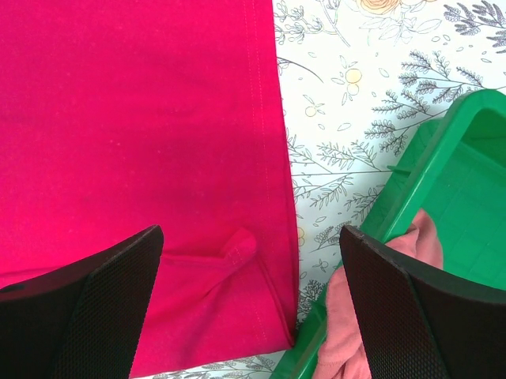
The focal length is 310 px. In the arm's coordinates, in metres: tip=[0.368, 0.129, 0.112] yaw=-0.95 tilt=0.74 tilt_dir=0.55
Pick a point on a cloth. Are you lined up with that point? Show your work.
Cloth: at (341, 354)
Going straight down, the gripper lands at: (244, 200)
Offset right in the picture: about 0.055 m
Offset up in the picture: about -0.081 m
Picture right, in the arm's axes = (cos(yaw), sin(yaw)) = (cos(-0.95), sin(-0.95)) = (0.582, -0.813)
Picture up, in the arm's axes = (-sin(yaw), cos(yaw)) = (0.813, 0.582)
Move = offset right * picture right + offset up * picture up = 0.055 * (0.582, -0.813) + (-0.081) * (0.813, 0.582) = (-0.034, -0.092) m
New position = tip + move = (0.368, 0.129) + (-0.034, -0.092) = (0.334, 0.037) m
Distance to move = sqrt((-0.034)^2 + (-0.092)^2) = 0.098 m
Lined up (within 0.02 m)? 0.098 >= 0.02, so no
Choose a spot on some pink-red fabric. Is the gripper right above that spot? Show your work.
Pink-red fabric: at (141, 114)
Going straight down, the gripper lands at: (244, 200)
Offset right in the picture: about -0.077 m
Offset up in the picture: about 0.066 m
Picture right, in the arm's axes = (cos(yaw), sin(yaw)) = (cos(-0.95), sin(-0.95)) = (0.582, -0.813)
Picture up, in the arm's axes = (-sin(yaw), cos(yaw)) = (0.813, 0.582)
Move = offset right * picture right + offset up * picture up = -0.077 * (0.582, -0.813) + 0.066 * (0.813, 0.582) = (0.009, 0.101) m
New position = tip + move = (0.368, 0.129) + (0.009, 0.101) = (0.377, 0.230) m
Distance to move = sqrt(0.009^2 + 0.101^2) = 0.101 m
Lined up (within 0.02 m)? 0.101 >= 0.02, so no
